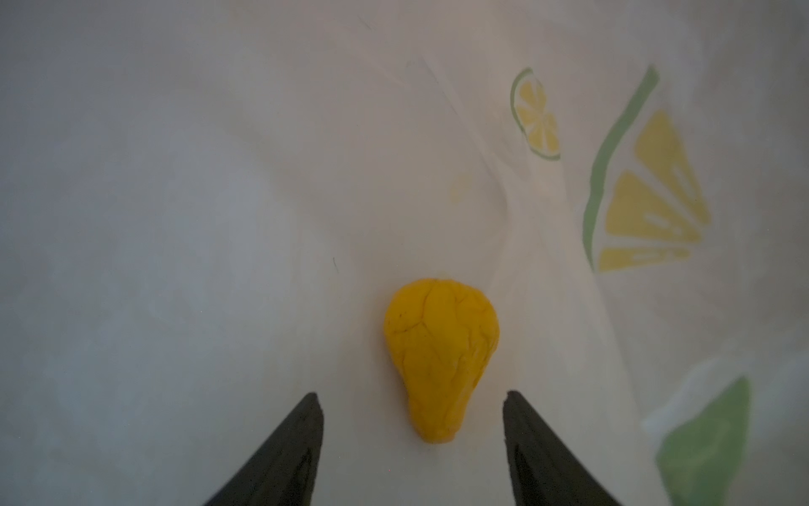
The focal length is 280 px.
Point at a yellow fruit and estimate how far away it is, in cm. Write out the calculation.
Position in the image: (442, 329)
Opposite edges: (385, 335), (479, 378)
Size in pixels = √((479 - 385)² + (378 - 335)²) = 103 px
True size ≈ 5.6 cm
Distance = focal length × true size / size in pixels = 280 × 5.6 / 103 = 15.2 cm
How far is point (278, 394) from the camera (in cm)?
13.5
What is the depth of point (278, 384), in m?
0.137
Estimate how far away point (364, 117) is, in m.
0.252
